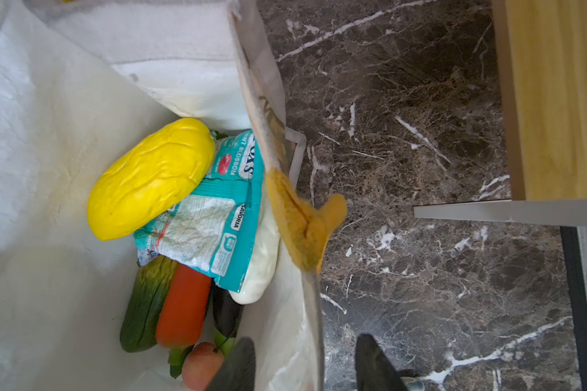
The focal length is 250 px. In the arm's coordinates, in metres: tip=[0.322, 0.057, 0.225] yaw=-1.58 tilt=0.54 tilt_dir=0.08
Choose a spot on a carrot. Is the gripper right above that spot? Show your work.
Carrot: at (182, 317)
Going straight down, the gripper lands at: (303, 346)
Error right in the picture ≈ -0.124 m
Error up in the picture ≈ -0.039 m, after correcting for the viewing angle (in raw pixels, the point is above the landing spot)
Picture right, in the arm's axes = (cos(yaw), sin(yaw)) = (cos(-1.58), sin(-1.58)) = (-0.009, -1.000)
Picture up, in the arm's axes = (-sin(yaw), cos(yaw)) = (1.000, -0.009)
Move = error right × picture right + error up × picture up = -0.124 × (-0.009, -1.000) + (-0.039) × (1.000, -0.009) = (-0.038, 0.124) m
New position = tip + move = (0.322, 0.057) + (-0.038, 0.124) = (0.284, 0.181) m
Length of the move = √((-0.038)² + 0.124²) = 0.130 m
Lined up (within 0.02 m)? 0.130 ≥ 0.02, so no
